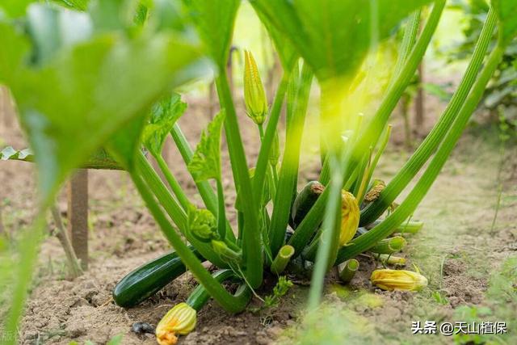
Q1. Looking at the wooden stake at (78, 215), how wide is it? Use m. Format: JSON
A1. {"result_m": 0.04}

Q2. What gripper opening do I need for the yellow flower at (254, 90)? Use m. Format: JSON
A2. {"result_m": 0.03}

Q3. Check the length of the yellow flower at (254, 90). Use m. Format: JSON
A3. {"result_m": 0.11}

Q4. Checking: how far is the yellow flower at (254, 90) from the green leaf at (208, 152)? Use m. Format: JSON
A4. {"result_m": 0.21}

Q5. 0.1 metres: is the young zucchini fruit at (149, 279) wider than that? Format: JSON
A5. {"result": false}

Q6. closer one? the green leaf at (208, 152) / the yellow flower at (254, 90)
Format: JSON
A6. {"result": "green leaf"}

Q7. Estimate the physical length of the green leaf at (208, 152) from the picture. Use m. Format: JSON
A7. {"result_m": 0.09}

